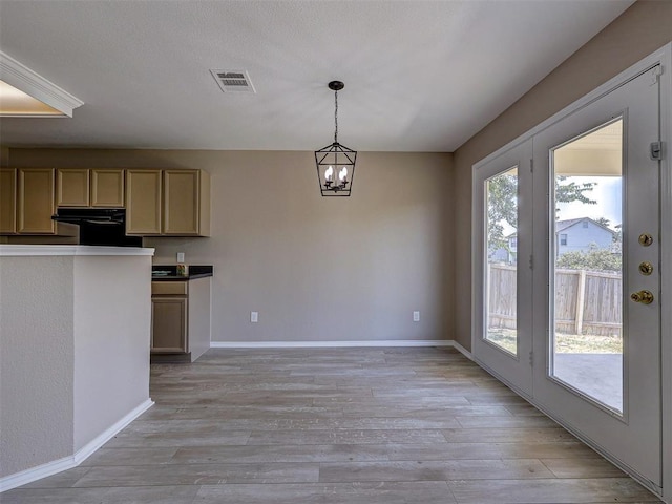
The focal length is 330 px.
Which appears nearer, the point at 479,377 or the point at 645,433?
the point at 645,433

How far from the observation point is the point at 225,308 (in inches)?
164

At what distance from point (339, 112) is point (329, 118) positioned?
0.50 ft

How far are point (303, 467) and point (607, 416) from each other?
1.73 m

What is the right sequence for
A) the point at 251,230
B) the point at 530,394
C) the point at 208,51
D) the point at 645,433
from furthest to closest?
the point at 251,230 > the point at 530,394 > the point at 208,51 > the point at 645,433

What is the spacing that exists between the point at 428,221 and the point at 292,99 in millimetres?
2304

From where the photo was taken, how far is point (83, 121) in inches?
129

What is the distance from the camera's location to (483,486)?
1665mm

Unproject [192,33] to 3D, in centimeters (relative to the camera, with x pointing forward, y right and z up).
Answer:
(199, -86, 132)

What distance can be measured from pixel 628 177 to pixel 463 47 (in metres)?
1.22

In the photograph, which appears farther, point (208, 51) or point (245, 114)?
point (245, 114)

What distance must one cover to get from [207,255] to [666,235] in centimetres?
411

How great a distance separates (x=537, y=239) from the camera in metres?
2.53

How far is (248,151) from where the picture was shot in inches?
165

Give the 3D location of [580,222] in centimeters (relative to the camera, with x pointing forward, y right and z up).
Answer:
(211, 156, 19)

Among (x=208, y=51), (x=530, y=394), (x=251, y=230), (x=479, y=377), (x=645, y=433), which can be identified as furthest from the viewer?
(x=251, y=230)

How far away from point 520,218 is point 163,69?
9.81ft

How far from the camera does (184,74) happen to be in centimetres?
242

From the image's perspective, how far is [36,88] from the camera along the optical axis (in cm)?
252

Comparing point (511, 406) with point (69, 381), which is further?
point (511, 406)

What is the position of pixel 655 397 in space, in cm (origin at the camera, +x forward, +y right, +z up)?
(159, 154, -70)

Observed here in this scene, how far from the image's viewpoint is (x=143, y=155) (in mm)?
4148

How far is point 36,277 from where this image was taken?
1749mm
